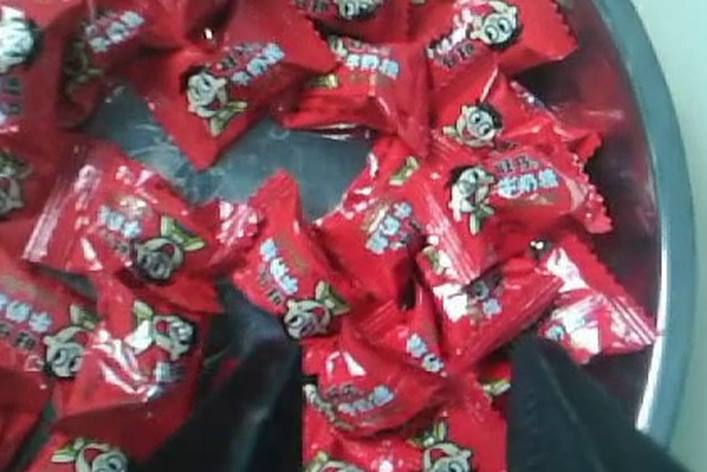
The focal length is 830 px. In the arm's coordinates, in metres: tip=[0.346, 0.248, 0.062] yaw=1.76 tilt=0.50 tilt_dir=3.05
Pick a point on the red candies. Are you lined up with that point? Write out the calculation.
Red candies: pixel (382, 227)
Where the gripper would land: (366, 358)
Gap right in the image ≈ 0.004 m
Gap up in the image ≈ 0.028 m
Image right, in the arm's axes = (cos(yaw), sin(yaw)) = (cos(1.76), sin(1.76)) = (-0.188, 0.982)
Image up, in the arm's axes = (-sin(yaw), cos(yaw)) = (-0.982, -0.188)
Move = gap right × image right + gap up × image up = 0.004 × (-0.188, 0.982) + 0.028 × (-0.982, -0.188) = (-0.028, -0.001) m
Target = tip + move = (0.346, 0.248) + (-0.028, -0.001) = (0.318, 0.247) m
Length of the move = √((-0.028)² + (-0.001)²) = 0.028 m
Lined up (within 0.02 m)? 0.028 ≥ 0.02, so no
